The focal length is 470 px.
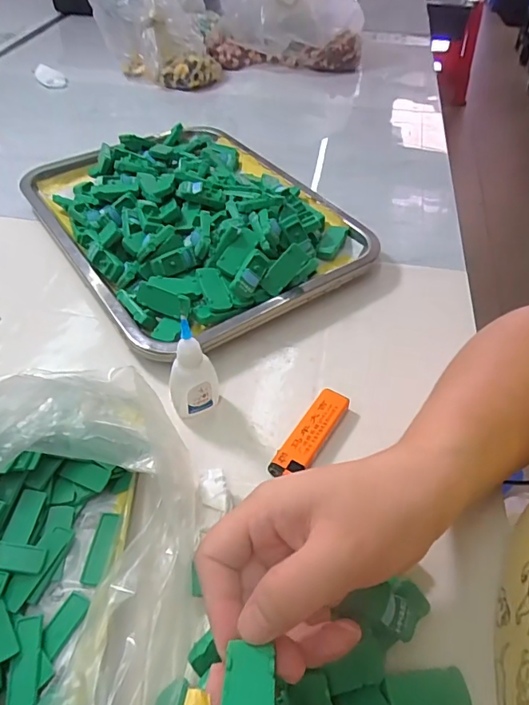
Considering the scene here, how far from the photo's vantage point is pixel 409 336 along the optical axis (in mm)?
433

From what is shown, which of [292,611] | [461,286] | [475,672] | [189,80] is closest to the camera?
[292,611]

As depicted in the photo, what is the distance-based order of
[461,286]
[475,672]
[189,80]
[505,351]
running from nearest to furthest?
[475,672]
[505,351]
[461,286]
[189,80]

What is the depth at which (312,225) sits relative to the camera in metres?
0.458

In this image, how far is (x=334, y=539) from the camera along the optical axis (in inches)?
7.52

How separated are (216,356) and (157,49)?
2.053 ft

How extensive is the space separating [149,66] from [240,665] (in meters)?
0.870

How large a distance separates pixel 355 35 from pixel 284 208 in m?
0.576

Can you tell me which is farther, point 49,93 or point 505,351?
point 49,93

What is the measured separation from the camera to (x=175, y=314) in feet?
1.290

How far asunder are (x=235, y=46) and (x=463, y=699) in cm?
94.9

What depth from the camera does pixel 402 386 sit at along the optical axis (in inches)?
15.45

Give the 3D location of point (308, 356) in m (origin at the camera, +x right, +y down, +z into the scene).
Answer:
(0.037, 0.004, 0.400)

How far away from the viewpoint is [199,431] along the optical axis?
13.80 inches

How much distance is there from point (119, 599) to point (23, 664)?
0.061 metres

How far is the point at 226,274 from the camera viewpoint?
412 millimetres

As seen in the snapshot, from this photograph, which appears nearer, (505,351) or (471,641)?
(471,641)

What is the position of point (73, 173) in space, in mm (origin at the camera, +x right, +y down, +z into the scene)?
(-225, -211, 560)

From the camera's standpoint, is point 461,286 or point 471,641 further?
point 461,286

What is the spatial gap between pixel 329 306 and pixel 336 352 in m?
0.048

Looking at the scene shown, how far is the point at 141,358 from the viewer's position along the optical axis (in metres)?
0.390

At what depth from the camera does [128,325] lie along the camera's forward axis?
38.3 centimetres

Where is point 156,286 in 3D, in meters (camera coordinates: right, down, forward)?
(-0.091, -0.055, 0.397)
